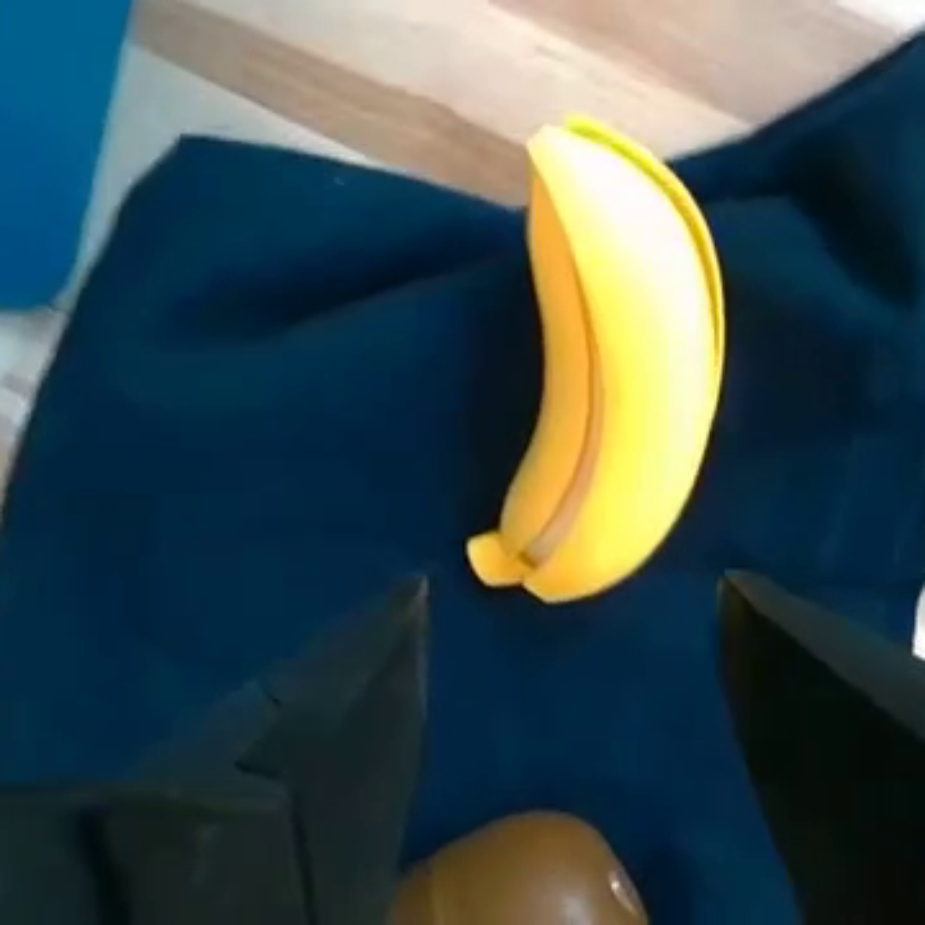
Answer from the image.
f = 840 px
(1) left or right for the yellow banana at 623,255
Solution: right
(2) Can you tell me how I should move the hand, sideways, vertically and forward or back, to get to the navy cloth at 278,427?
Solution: left: 0.059 m, up: 0.000 m and forward: 0.073 m
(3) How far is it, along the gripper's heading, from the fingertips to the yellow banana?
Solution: 0.055 m
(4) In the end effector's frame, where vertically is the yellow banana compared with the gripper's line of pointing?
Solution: up: 0.038 m
